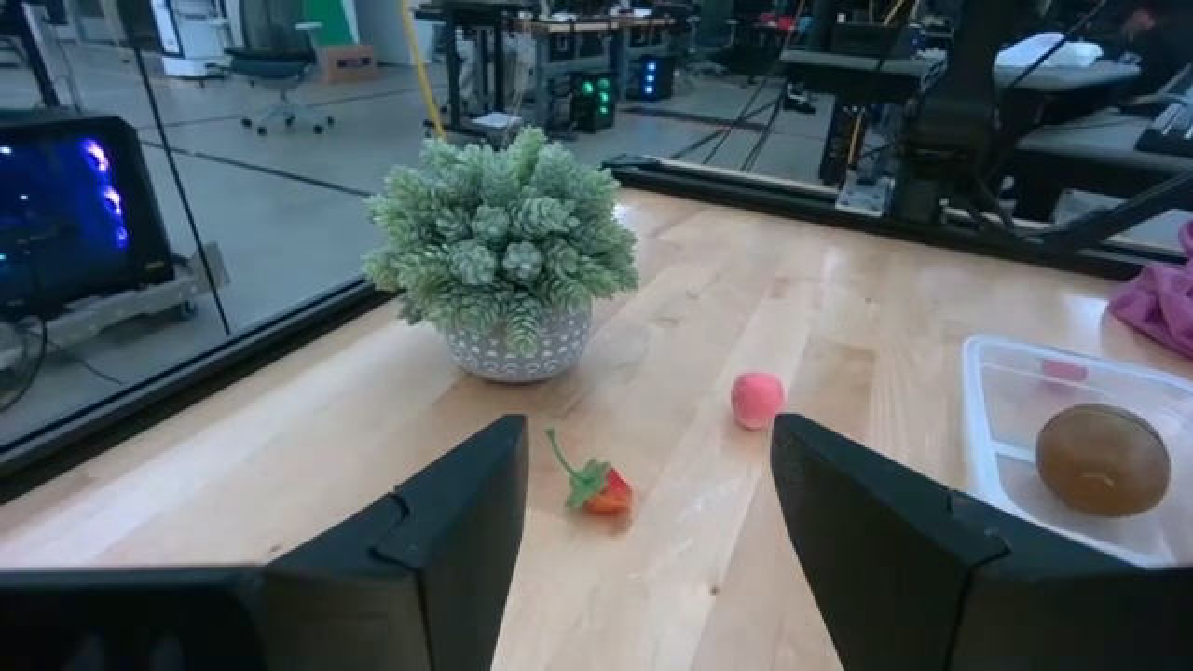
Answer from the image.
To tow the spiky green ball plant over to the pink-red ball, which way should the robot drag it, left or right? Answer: right
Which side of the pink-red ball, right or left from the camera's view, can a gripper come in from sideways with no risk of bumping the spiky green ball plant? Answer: right
